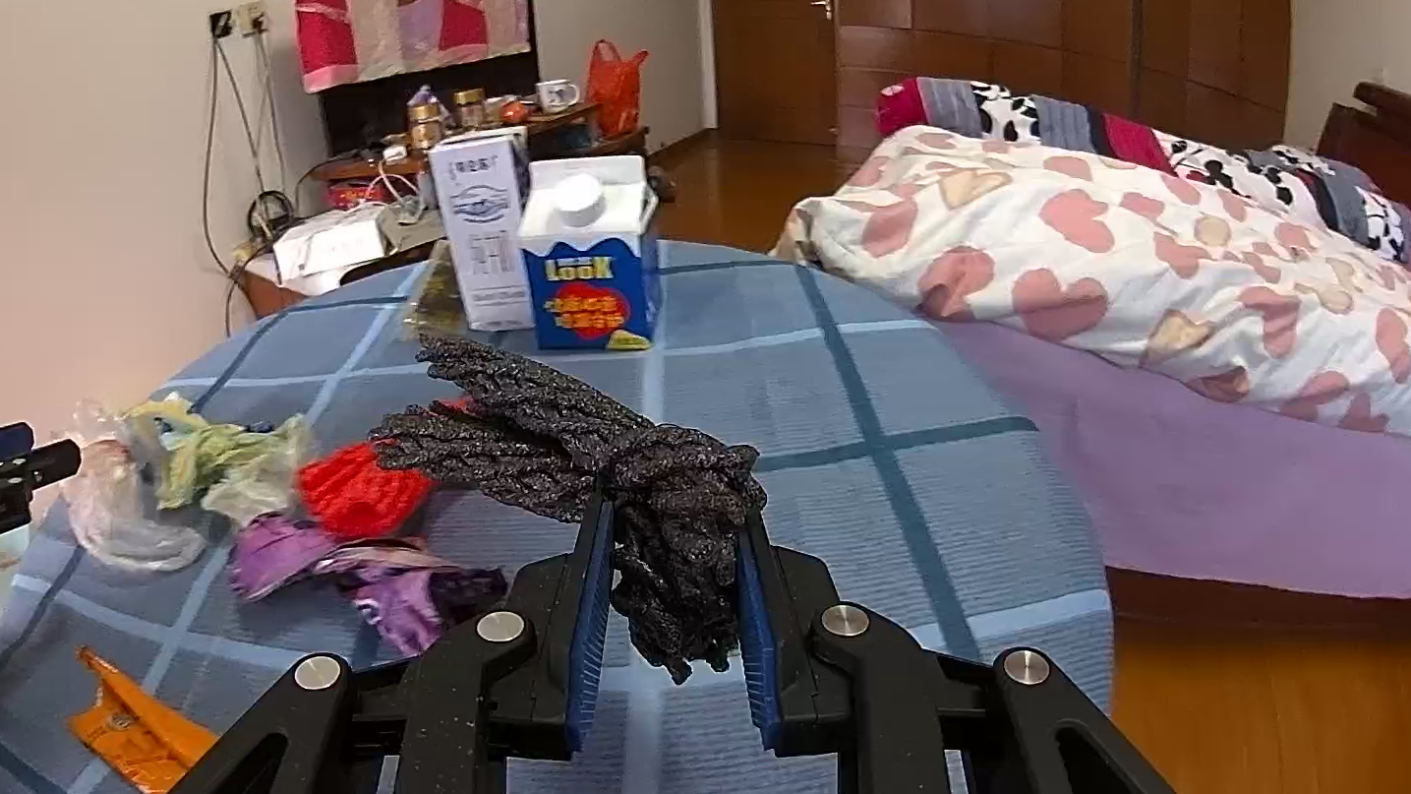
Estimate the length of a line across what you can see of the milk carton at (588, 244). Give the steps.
Actual span: about 11.5 cm
Edges: (585, 157), (593, 348)
Span in the image = sqrt((593 - 585)^2 + (348 - 157)^2) = 191 px
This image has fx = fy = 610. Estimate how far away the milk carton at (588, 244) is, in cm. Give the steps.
Depth = focal length * actual span / span in the image = 610 * 11.5 / 191 = 36.7 cm
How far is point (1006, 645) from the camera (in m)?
0.161
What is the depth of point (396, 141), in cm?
142.6
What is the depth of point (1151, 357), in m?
0.528
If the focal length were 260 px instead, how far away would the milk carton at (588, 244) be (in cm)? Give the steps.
Depth = focal length * actual span / span in the image = 260 * 11.5 / 191 = 15.7 cm
